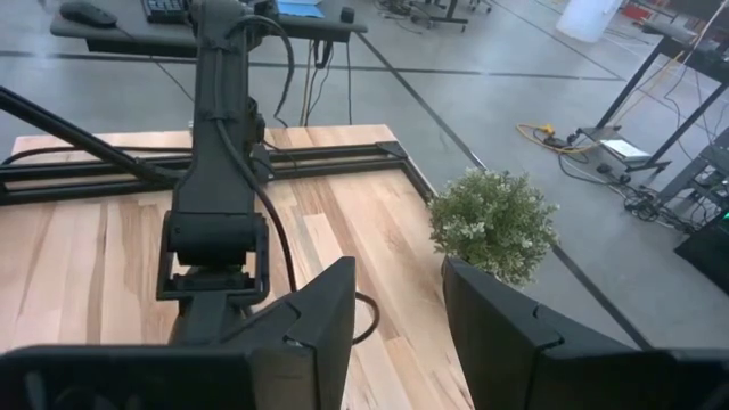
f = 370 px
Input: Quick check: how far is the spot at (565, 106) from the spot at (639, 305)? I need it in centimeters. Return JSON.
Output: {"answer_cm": 235.1}
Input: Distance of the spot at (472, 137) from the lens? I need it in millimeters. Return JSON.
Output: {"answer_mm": 2815}
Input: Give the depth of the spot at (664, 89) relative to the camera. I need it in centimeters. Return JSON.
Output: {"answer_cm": 390.9}
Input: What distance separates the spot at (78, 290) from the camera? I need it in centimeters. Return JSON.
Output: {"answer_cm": 49.5}
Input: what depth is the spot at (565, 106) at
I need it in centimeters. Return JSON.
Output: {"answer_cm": 364.2}
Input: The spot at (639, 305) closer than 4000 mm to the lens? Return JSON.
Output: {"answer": true}
